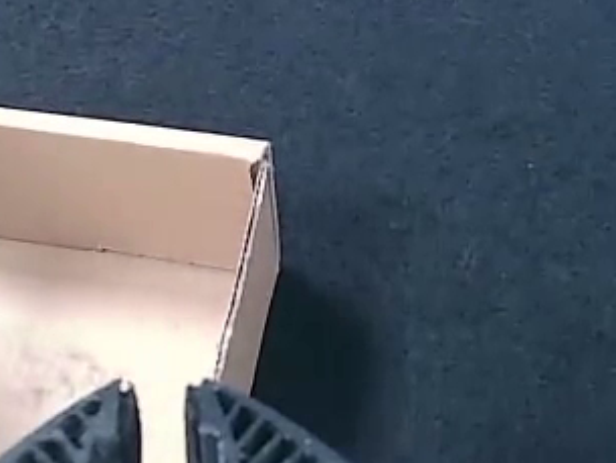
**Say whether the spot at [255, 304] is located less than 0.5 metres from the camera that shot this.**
yes

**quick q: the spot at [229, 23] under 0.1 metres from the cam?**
no

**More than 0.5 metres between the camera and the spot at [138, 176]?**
no

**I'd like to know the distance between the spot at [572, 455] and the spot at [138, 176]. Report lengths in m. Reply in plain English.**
I'd say 0.119 metres.

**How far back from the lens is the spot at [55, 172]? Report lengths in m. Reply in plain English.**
0.222 metres from the camera.

